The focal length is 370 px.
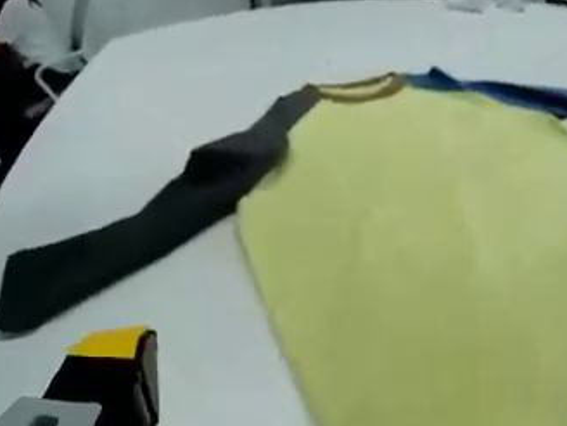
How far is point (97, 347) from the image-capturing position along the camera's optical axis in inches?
3.67

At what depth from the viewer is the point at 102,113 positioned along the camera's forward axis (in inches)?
18.98

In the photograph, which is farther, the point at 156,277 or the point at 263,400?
the point at 156,277

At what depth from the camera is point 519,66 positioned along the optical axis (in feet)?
1.574

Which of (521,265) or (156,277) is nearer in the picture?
(521,265)

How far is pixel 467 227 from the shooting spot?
0.237 meters

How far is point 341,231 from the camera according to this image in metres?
0.255

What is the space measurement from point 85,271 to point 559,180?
0.398 m

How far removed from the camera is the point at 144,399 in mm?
82

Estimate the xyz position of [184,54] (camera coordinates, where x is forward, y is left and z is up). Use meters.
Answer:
(0.665, 0.211, 0.300)

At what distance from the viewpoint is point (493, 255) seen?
0.703 ft

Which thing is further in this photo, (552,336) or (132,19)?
(132,19)

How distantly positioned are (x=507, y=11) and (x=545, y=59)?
58.7 centimetres

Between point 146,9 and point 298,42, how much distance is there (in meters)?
2.147

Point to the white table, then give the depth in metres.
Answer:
[158,75], 0.581 metres

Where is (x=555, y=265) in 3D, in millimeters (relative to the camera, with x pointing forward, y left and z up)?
(196, -178, -42)

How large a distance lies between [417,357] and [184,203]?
8.00 inches

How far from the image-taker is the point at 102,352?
91mm
